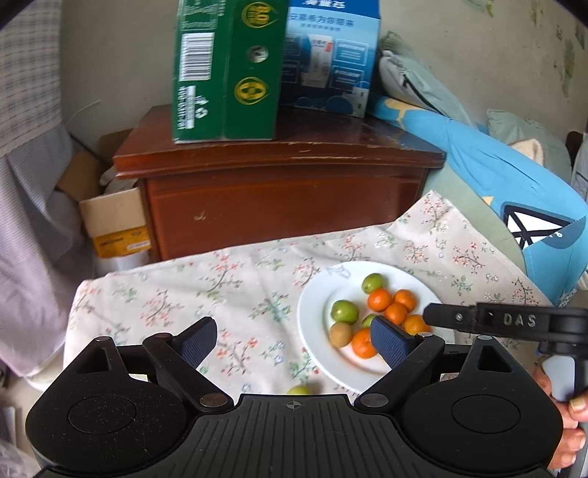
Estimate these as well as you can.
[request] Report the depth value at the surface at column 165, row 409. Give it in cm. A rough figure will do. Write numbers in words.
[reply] five centimetres
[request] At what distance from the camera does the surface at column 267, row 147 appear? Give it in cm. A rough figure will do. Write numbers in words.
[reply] twenty-nine centimetres
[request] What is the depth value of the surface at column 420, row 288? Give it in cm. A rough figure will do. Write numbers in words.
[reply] thirty-six centimetres
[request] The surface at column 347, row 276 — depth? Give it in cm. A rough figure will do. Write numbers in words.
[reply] thirty-seven centimetres
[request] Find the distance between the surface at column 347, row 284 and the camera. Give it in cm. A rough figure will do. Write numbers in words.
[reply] thirty-six centimetres
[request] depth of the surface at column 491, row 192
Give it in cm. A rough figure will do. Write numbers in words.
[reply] thirty-three centimetres
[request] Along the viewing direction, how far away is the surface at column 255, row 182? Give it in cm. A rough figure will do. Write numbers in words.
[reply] thirty-three centimetres
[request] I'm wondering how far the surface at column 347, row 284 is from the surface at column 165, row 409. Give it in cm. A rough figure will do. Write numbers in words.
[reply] thirty-two centimetres
